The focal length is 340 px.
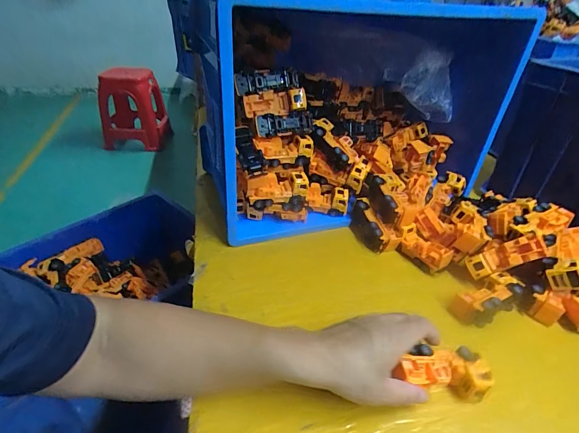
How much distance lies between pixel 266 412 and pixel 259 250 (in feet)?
0.80

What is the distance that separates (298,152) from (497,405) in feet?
1.40

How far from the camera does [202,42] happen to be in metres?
0.59

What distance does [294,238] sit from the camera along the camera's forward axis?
58.1 cm

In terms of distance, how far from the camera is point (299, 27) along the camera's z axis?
571 mm

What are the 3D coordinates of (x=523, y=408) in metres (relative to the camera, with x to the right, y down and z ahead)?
(0.254, 0.209, 0.372)

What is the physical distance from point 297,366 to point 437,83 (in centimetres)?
58.8

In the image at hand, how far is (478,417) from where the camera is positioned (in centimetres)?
36.1

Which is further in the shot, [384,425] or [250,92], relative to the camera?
[250,92]

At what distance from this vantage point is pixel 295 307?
0.47m

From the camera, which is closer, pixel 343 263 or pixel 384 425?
pixel 384 425

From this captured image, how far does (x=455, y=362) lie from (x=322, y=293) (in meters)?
0.19

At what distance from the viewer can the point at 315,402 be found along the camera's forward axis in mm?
360

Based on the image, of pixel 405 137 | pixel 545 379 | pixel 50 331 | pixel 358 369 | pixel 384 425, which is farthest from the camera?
pixel 405 137

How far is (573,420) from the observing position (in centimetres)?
36.8

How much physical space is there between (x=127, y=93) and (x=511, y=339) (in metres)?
2.46

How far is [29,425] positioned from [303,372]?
52.1 centimetres

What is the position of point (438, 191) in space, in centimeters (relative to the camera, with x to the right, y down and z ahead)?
(27.6, -4.6, 63.1)

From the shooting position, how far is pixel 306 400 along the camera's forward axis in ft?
1.18

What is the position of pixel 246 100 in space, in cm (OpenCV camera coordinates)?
(-6.8, -18.2, 53.7)

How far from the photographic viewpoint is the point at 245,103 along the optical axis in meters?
0.54

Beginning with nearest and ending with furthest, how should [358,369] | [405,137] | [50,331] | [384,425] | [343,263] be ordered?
1. [50,331]
2. [358,369]
3. [384,425]
4. [343,263]
5. [405,137]

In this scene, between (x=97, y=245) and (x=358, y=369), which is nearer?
(x=358, y=369)
